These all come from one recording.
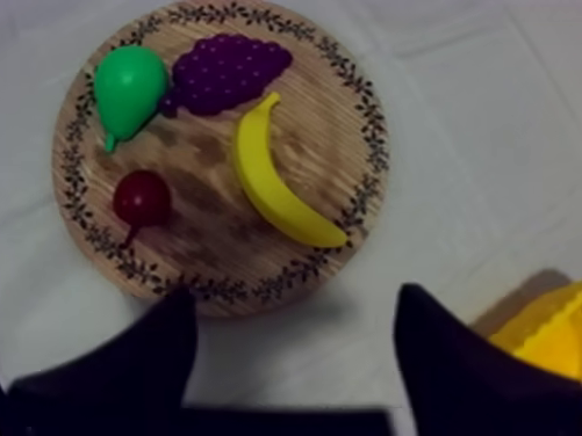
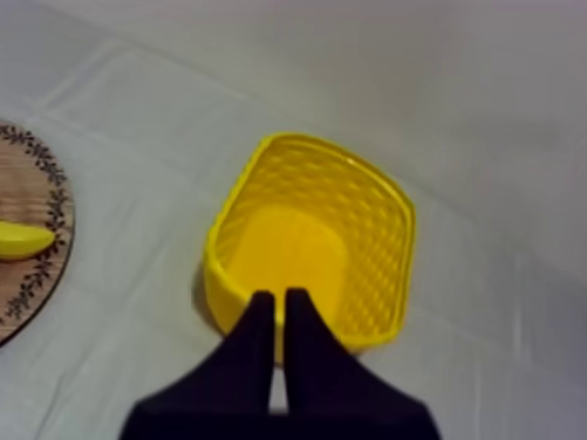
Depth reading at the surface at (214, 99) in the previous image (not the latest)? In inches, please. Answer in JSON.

{"answer_in": 14.3}

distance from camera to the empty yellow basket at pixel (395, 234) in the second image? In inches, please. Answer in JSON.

{"answer_in": 18.7}

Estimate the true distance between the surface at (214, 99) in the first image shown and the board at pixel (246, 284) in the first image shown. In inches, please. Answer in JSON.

{"answer_in": 6.2}

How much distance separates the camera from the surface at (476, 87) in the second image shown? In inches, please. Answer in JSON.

{"answer_in": 21.4}

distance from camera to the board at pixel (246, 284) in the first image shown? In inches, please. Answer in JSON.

{"answer_in": 14.5}

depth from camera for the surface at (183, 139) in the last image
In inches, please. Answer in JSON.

{"answer_in": 21.5}

